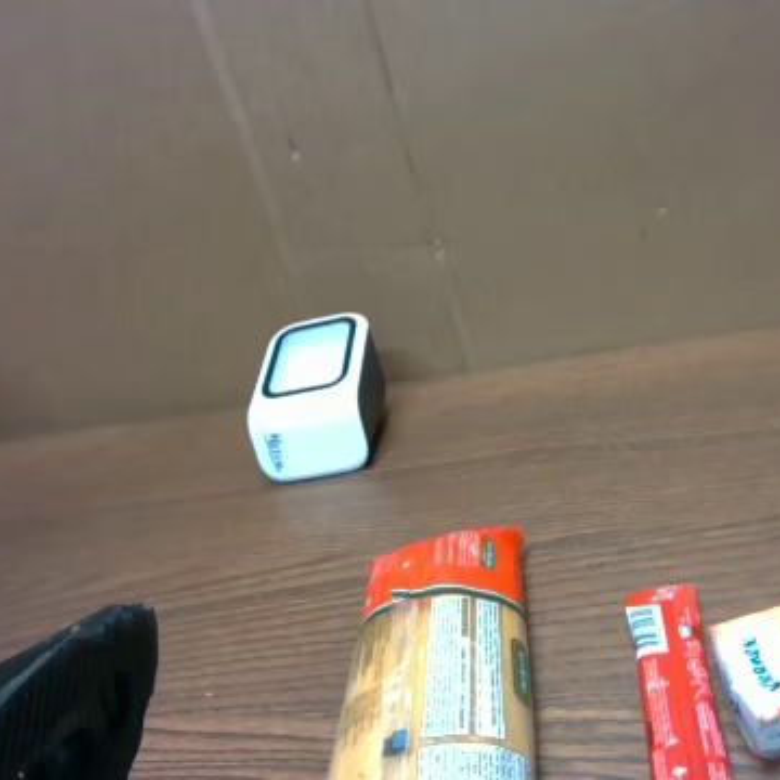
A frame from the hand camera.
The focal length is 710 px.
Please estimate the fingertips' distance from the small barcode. approximately 253 mm
